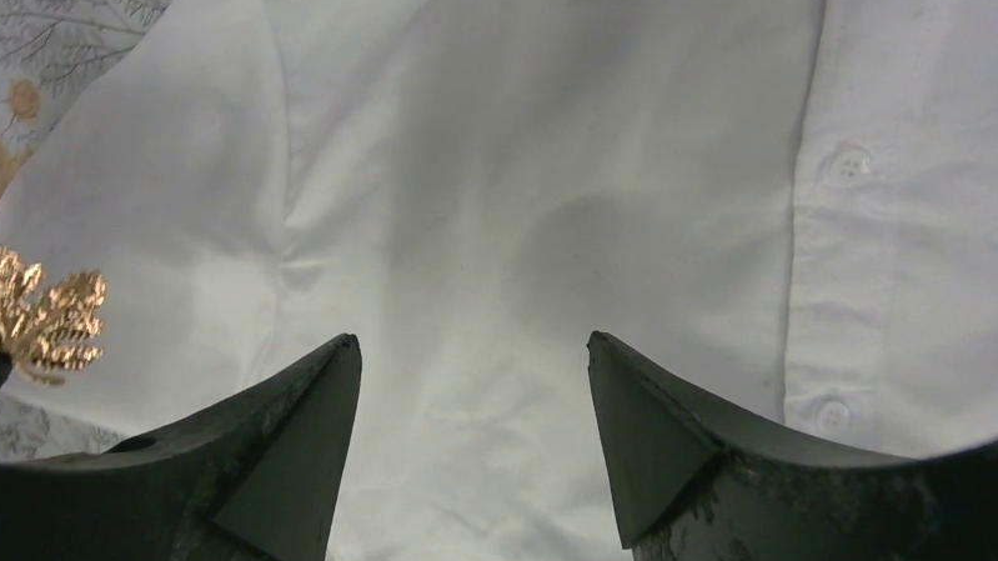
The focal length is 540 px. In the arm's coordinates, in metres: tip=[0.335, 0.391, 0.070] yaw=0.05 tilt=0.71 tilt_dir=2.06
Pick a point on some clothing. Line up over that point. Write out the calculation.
Clothing: pixel (480, 166)
Spot straight below the gripper: (526, 294)
Gap right in the image: about -0.018 m
Gap up in the image: about 0.046 m
Image right, in the arm's axes = (cos(yaw), sin(yaw)) = (cos(0.05), sin(0.05)) = (0.999, 0.050)
Image up, in the arm's axes = (-sin(yaw), cos(yaw)) = (-0.050, 0.999)
Move = gap right * image right + gap up * image up = -0.018 * (0.999, 0.050) + 0.046 * (-0.050, 0.999) = (-0.020, 0.045) m
Goal = tip + move = (0.335, 0.391) + (-0.020, 0.045) = (0.315, 0.436) m
Length of the move = sqrt((-0.020)^2 + 0.045^2) = 0.049 m
Lined up to begin with (within 0.02 m)? 0.049 >= 0.02, so no
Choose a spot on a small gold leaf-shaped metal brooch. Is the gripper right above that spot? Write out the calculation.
Small gold leaf-shaped metal brooch: pixel (39, 329)
Spot straight below the gripper: (526, 294)
Gap right in the image: about -0.095 m
Gap up in the image: about 0.011 m (as if seen from straight overhead; perspective puts the point's pixel below the landing spot)
Image right, in the arm's axes = (cos(yaw), sin(yaw)) = (cos(0.05), sin(0.05)) = (0.999, 0.050)
Image up, in the arm's axes = (-sin(yaw), cos(yaw)) = (-0.050, 0.999)
Move = gap right * image right + gap up * image up = -0.095 * (0.999, 0.050) + 0.011 * (-0.050, 0.999) = (-0.095, 0.006) m
Goal = tip + move = (0.335, 0.391) + (-0.095, 0.006) = (0.240, 0.397) m
Length of the move = sqrt((-0.095)^2 + 0.006^2) = 0.095 m
Lined up (within 0.02 m)? 0.095 >= 0.02, so no
